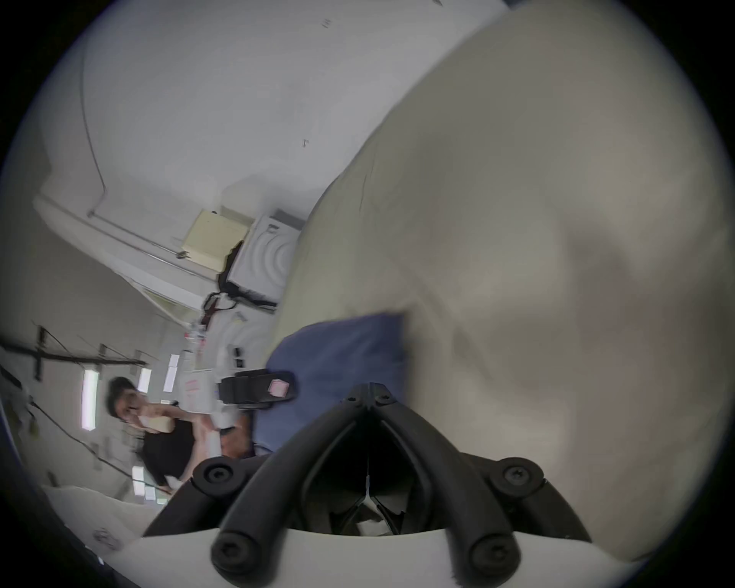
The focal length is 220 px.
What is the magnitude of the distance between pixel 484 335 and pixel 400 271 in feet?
0.475

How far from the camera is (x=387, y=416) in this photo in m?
0.076

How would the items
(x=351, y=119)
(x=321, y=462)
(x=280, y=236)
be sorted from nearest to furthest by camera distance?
(x=321, y=462)
(x=351, y=119)
(x=280, y=236)

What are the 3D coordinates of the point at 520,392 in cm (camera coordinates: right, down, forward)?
(10.0, 6.4, 10.9)

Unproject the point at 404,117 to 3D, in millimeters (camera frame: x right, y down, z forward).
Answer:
(113, -544, 518)

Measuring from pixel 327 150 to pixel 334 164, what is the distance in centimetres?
9.5

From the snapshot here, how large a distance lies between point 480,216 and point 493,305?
0.302 feet

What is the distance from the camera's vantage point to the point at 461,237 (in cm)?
19.9

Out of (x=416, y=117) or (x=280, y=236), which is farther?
(x=280, y=236)

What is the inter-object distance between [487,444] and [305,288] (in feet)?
2.139

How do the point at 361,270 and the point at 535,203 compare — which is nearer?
the point at 535,203

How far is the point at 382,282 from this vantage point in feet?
0.977

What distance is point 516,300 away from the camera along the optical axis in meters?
0.134

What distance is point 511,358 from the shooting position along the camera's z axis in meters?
0.124

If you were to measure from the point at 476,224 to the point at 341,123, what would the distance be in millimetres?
1049

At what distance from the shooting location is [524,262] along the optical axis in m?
0.136

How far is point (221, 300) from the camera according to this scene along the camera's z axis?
3.604ft

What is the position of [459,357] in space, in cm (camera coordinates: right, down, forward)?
(7.4, 5.1, 16.2)

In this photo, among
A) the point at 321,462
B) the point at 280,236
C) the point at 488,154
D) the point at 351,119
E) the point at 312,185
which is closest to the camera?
the point at 321,462

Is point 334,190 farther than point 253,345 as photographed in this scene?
No

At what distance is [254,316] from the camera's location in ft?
3.839

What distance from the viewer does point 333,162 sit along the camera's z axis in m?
1.073

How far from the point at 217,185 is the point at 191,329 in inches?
42.55
